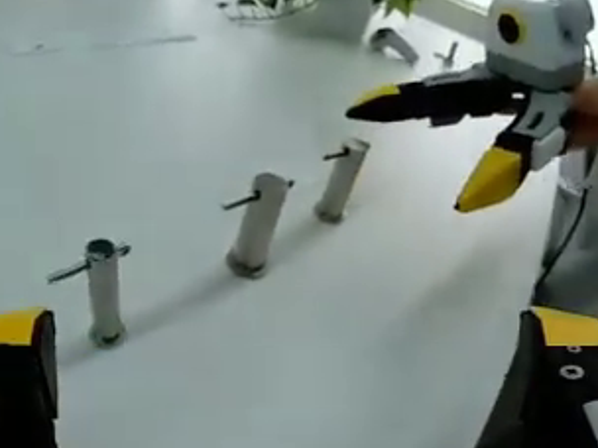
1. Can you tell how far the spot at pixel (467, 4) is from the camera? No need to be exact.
Around 2082 mm.
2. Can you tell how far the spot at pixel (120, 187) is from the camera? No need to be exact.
Around 282 mm.
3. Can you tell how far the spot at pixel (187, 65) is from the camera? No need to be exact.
Around 497 mm.
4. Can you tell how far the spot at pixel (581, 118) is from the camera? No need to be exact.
Around 255 mm.
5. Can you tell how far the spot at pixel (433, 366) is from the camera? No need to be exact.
Around 237 mm.
